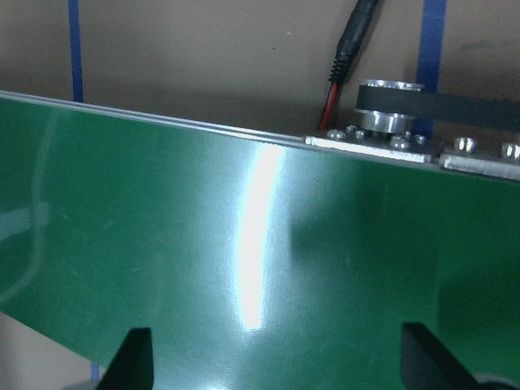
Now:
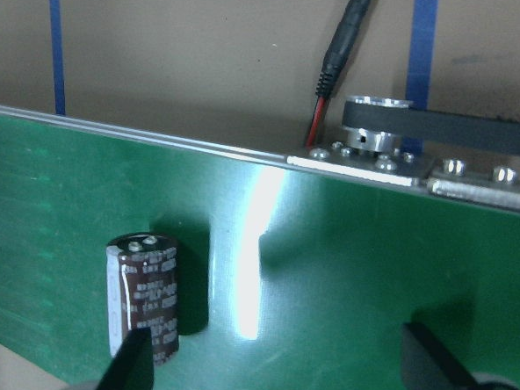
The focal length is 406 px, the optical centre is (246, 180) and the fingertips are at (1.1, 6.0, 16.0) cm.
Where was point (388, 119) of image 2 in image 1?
[401, 101]
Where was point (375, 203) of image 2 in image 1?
[389, 180]
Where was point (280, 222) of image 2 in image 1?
[298, 202]
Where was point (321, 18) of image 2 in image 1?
[334, 7]
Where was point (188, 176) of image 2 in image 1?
[205, 158]
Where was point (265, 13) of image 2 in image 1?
[280, 2]
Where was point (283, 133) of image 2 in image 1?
[297, 118]
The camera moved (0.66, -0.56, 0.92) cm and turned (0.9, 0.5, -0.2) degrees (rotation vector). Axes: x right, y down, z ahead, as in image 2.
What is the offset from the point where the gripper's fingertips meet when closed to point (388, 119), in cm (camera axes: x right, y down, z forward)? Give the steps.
Same point in image 1: (401, 101)
Lens distortion: small
Without the rotation = (401, 101) rotated by (-0.9, -0.5, 0.2) degrees = (397, 108)
Shift in y = 108 - 119 = -11 px
Pixels from centre = 108 - 180 = -72 px
Depth = (focal length * move down - pixels from centre * move ahead) / shift = (406 * (-0.56) - (-72) * 0.92) / (-11) = (-227.36 - (-66.24)) / (-11) = -161.12 / (-11) = 14.6 cm
Right of the camera = (x - centre x) * depth / focal length = (388 - 246) * 14.6 / 406 = 5.1 cm
Down from the camera = (y - centre y) * depth / focal length = (119 - 180) * 14.6 / 406 = -2.2 cm
Offset = (right, down, depth) - fingertips = (5.1, -2.2, 14.6) - (1.1, 6.0, 16.0) = (4.0, -8.2, -1.4) cm
Between the fingers? no
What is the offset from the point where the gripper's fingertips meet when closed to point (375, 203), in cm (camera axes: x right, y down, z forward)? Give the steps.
Same point in image 1: (389, 180)
Lens distortion: small
Without the rotation = (389, 180) rotated by (-0.9, -0.5, 0.2) degrees = (385, 187)
Shift in y = 187 - 203 = -16 px
Pixels from centre = 187 - 180 = 7 px
Depth = (focal length * move down - pixels from centre * move ahead) / shift = (406 * (-0.56) - 7 * 0.92) / (-16) = (-227.36 - 6.44) / (-16) = -233.8 / (-16) = 14.6 cm
Right of the camera = (x - centre x) * depth / focal length = (375 - 246) * 14.6 / 406 = 4.6 cm
Down from the camera = (y - centre y) * depth / focal length = (203 - 180) * 14.6 / 406 = 0.8 cm
Offset = (right, down, depth) - fingertips = (4.6, 0.8, 14.6) - (1.1, 6.0, 16.0) = (3.5, -5.2, -1.4) cm
Between the fingers? no
